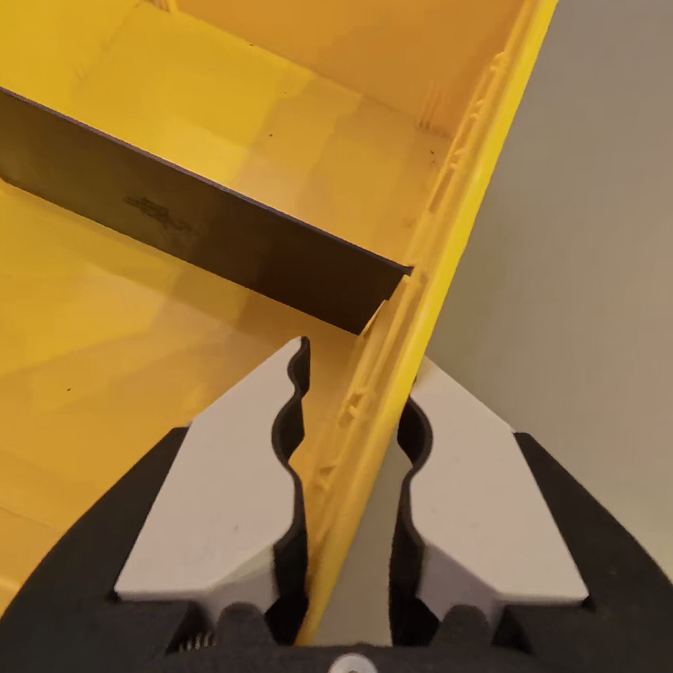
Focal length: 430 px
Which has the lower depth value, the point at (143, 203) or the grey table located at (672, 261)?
The point at (143, 203)
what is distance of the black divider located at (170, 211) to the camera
17.5 centimetres
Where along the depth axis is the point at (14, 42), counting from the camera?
20.5 centimetres
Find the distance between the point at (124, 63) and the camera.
24.4 centimetres
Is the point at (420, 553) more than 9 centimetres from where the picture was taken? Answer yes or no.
No
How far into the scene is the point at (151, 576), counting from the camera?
6.1 centimetres
